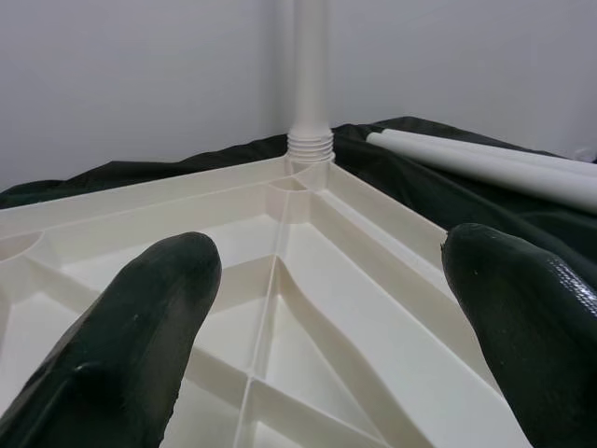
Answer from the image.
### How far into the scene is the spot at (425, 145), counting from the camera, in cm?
I'd say 48.6 centimetres.

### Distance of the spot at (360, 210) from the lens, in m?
I'd say 0.353 metres.

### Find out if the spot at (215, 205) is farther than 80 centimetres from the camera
No.

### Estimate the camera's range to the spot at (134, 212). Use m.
I'd say 0.315 metres.

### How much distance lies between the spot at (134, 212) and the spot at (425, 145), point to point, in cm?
Close to 35.6 centimetres.

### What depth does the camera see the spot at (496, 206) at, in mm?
Around 362 millimetres.

